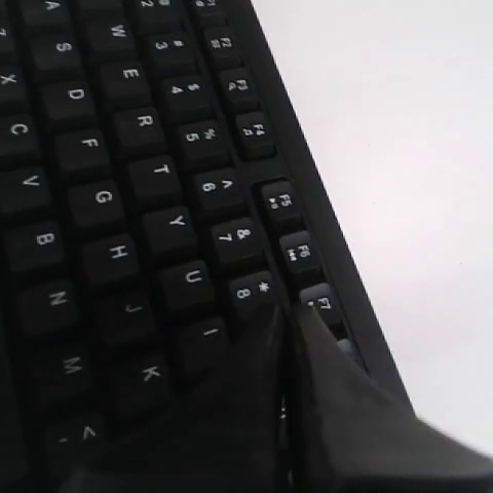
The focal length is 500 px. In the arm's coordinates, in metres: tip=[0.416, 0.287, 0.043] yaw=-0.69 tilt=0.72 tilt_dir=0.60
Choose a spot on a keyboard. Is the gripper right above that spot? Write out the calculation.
Keyboard: at (139, 197)
Going straight down, the gripper lands at: (253, 374)
Error right in the picture ≈ -0.038 m
Error up in the picture ≈ 0.053 m
Picture right, in the arm's axes = (cos(yaw), sin(yaw)) = (cos(-0.69), sin(-0.69)) = (0.771, -0.637)
Picture up, in the arm's axes = (-sin(yaw), cos(yaw)) = (0.637, 0.771)
Move = error right × picture right + error up × picture up = -0.038 × (0.771, -0.637) + 0.053 × (0.637, 0.771) = (0.004, 0.065) m
Target = tip + move = (0.416, 0.287) + (0.004, 0.065) = (0.420, 0.352) m
Length of the move = √(0.004² + 0.065²) = 0.065 m
Lined up (within 0.02 m)? 0.065 ≥ 0.02, so no
